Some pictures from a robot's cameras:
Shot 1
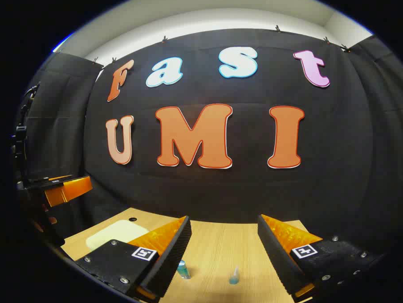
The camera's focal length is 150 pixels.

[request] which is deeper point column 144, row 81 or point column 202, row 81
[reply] point column 144, row 81
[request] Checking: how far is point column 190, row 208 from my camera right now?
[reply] 69.2 cm
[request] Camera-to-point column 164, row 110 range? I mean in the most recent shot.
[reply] 62.2 cm
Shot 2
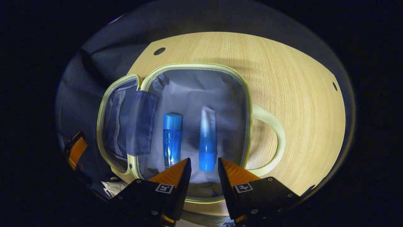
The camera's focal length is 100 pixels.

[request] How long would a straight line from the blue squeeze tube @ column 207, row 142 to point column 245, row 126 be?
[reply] 7.5 cm
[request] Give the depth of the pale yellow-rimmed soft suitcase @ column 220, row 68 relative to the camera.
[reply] 16.2 cm
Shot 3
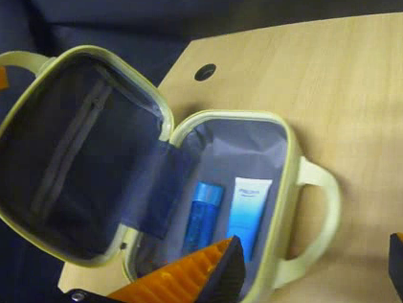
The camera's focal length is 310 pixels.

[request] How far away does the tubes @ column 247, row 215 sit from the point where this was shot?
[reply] 38.5 cm
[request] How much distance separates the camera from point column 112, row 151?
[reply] 43.8 cm
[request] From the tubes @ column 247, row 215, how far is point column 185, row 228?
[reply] 9.3 cm
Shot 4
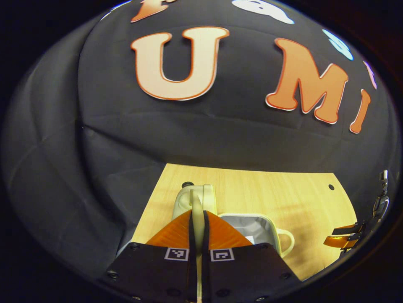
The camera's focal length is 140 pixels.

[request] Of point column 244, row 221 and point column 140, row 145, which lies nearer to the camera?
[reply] point column 244, row 221
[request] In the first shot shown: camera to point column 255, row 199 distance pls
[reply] 59.1 cm
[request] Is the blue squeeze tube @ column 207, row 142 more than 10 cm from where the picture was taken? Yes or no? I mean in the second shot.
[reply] yes
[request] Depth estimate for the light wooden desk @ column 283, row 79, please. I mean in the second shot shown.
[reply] 19.4 cm
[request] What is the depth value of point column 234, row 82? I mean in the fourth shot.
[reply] 37.1 cm
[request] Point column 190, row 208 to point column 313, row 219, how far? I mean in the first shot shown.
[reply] 68.7 cm
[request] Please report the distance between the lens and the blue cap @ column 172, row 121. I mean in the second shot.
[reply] 20.4 cm
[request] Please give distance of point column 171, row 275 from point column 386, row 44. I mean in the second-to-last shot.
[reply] 49.3 cm
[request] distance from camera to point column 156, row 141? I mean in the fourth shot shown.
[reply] 58.0 cm
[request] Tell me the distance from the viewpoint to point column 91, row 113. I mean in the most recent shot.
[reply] 45.2 cm
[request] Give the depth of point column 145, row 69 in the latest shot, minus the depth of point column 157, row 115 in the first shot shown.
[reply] -29.2 cm
